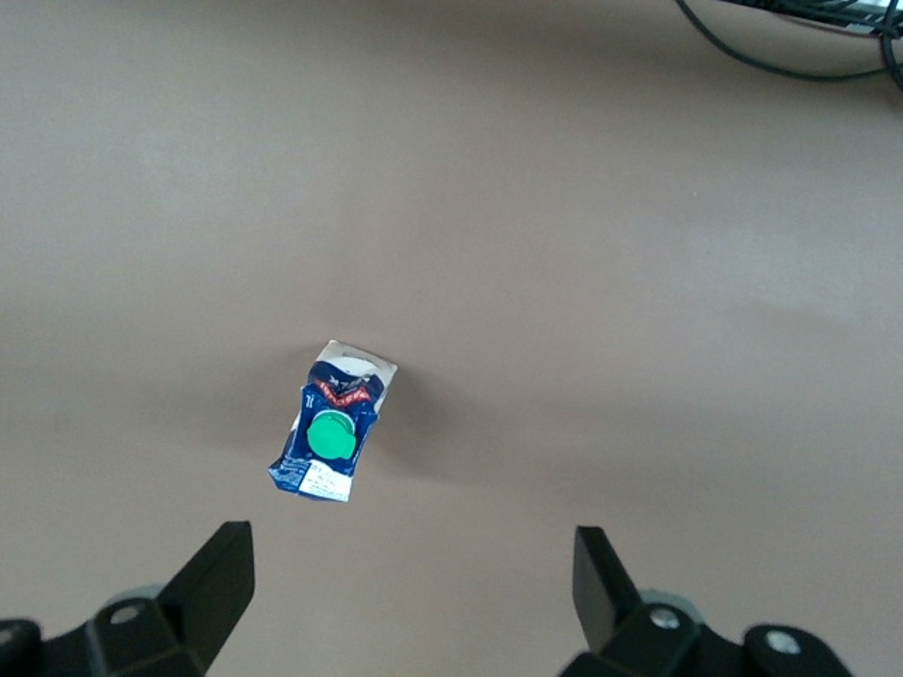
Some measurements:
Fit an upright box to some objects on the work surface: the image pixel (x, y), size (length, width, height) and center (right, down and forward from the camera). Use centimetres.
blue milk carton: [346, 388], [9.0, 6.8, 19.4], [-9.3, 5.8, 48.0] cm

